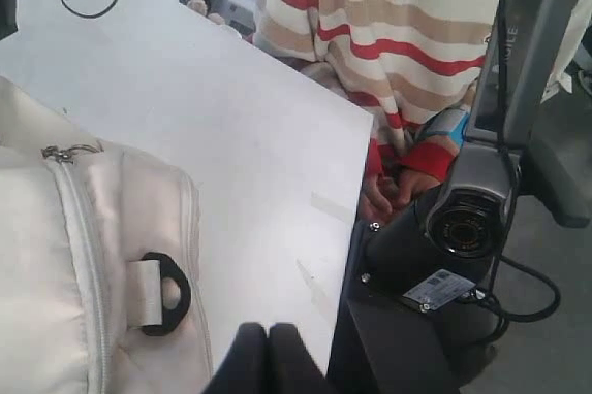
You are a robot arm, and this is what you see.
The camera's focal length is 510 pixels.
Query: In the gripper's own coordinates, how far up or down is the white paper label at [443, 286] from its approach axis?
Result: down: 15.0 cm
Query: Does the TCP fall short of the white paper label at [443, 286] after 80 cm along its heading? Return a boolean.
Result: false
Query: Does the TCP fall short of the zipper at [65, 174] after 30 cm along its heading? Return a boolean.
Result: false
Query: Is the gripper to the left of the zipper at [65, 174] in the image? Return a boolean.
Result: false
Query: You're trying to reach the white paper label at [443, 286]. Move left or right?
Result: right
